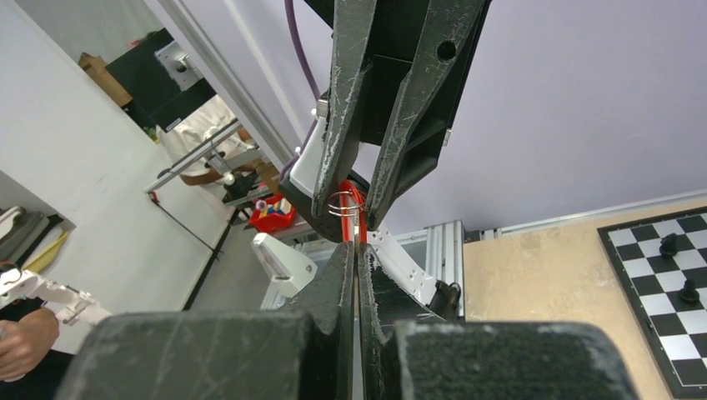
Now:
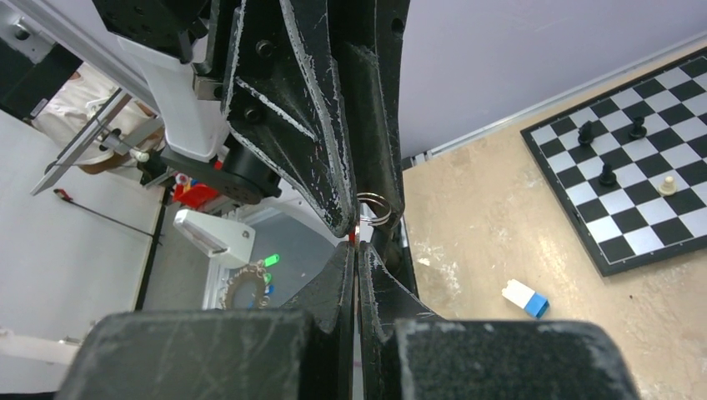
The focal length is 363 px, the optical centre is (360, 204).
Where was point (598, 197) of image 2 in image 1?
[676, 313]
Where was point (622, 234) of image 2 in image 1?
[700, 357]
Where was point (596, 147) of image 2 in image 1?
[679, 261]
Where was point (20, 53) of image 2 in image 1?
[174, 82]
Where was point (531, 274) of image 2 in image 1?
hidden
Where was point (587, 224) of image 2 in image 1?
[660, 337]
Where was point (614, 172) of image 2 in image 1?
[698, 290]
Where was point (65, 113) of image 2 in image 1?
[183, 130]
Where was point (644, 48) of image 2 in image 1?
out of view
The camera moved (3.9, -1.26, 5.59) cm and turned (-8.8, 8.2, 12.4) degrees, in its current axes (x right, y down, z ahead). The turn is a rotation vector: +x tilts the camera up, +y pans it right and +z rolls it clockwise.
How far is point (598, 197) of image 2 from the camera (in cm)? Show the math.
Match in image 1: (676, 313)
Lens distortion: small
Without the rotation = (676, 313) rotated by (8.8, -8.2, -12.4) degrees = (598, 191)
Parallax in y = 191 - 197 = -6 px, too small to triangulate
Depth ~ 57.7 cm
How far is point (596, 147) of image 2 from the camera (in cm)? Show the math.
Match in image 1: (679, 261)
Lens distortion: small
Without the rotation = (679, 261) rotated by (8.8, -8.2, -12.4) degrees = (596, 145)
Parallax in y = 145 - 147 = -2 px, too small to triangulate
Depth ~ 61.8 cm
